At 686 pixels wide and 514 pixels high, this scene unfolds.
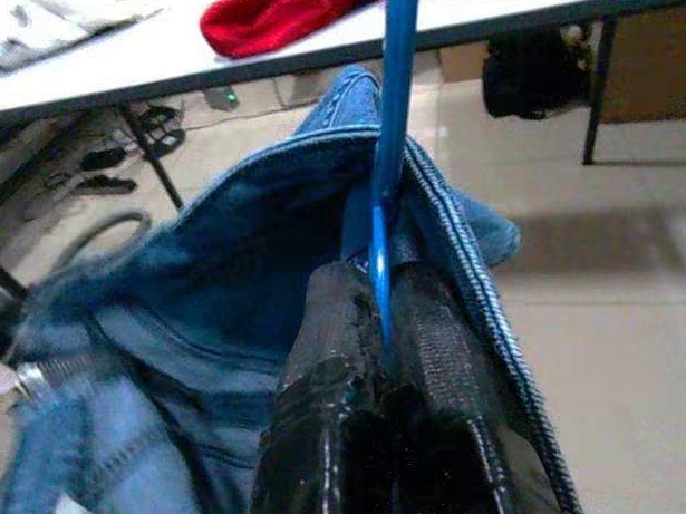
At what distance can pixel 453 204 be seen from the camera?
81 millimetres

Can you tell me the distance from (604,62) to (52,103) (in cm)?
106.0

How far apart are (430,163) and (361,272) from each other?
0.080ft

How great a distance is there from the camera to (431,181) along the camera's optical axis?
8.3 cm

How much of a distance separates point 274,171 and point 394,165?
1.15 inches

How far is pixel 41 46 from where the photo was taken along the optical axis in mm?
689

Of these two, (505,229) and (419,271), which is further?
(505,229)

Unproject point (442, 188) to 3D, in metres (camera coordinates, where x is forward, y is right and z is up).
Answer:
(0.082, 0.018, 0.012)

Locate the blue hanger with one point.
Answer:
[390, 143]

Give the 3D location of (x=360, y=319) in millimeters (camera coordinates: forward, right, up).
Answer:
(70, 3, -10)

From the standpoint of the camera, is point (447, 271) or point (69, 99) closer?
point (447, 271)

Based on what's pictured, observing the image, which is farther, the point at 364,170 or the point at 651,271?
the point at 651,271

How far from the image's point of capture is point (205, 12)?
446 millimetres

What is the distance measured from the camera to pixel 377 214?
0.089m

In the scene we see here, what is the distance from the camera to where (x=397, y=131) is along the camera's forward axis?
0.079 meters

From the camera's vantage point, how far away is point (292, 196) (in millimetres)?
107

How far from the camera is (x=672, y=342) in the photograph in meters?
0.828
